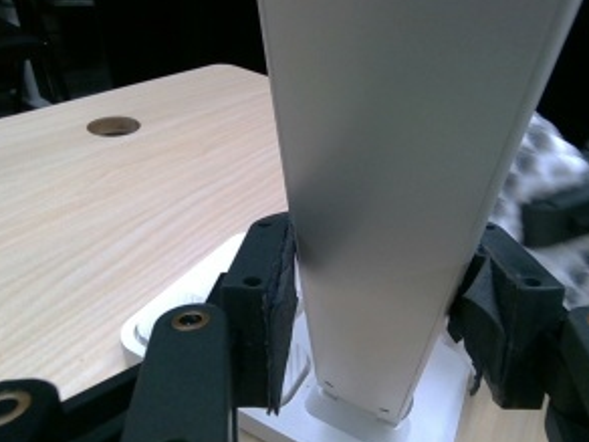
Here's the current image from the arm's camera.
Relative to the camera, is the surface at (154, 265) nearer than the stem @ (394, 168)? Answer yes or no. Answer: No
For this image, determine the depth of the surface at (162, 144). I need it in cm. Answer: 43.4 centimetres.
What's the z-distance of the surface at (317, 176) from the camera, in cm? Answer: About 7.8 centimetres.
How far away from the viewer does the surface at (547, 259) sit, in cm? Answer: It's roughly 17.4 centimetres from the lens.
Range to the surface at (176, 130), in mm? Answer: Estimated at 461 millimetres.
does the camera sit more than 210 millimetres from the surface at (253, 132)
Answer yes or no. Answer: Yes
